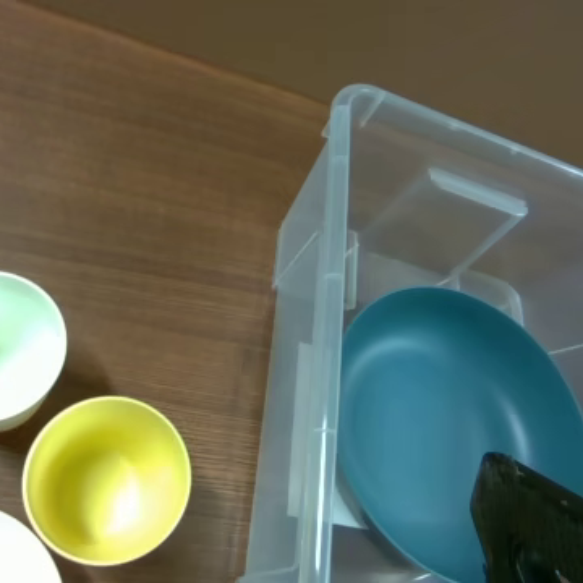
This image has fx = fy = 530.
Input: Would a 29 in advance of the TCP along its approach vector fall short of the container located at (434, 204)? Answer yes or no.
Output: No.
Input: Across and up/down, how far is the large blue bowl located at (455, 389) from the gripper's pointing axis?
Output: 6.9 in right and 6.6 in down.
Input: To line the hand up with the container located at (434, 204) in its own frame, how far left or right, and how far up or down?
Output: 6.3 in right and 1.8 in down.
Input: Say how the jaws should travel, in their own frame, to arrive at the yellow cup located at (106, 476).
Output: 2.8 in left, 6.5 in down and 6.4 in forward.
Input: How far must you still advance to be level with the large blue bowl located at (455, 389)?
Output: 10.0 in.
